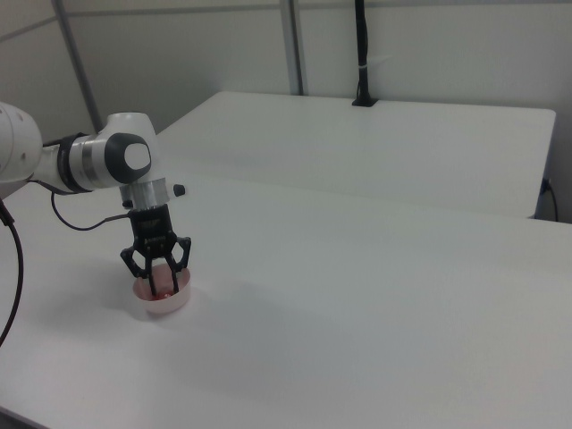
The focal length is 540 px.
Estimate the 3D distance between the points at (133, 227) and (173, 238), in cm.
8.0
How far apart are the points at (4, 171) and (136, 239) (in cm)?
37.6
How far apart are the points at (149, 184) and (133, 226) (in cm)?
9.1
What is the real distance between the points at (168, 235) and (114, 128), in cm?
23.3
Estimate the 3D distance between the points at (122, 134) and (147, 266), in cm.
26.9
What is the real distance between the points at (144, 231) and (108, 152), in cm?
18.5
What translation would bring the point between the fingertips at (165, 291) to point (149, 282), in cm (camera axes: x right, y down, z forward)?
-2.9, -2.0, -1.5
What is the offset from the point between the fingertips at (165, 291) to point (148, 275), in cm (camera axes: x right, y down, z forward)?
-2.8, -3.5, -2.3
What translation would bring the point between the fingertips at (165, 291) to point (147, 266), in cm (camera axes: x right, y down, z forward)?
-2.8, -5.3, -3.1
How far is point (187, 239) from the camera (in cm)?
107.2
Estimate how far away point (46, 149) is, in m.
0.93
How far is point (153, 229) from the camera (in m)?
1.03
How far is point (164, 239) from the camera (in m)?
1.06
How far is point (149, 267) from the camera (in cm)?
106.6
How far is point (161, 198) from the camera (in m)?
1.03
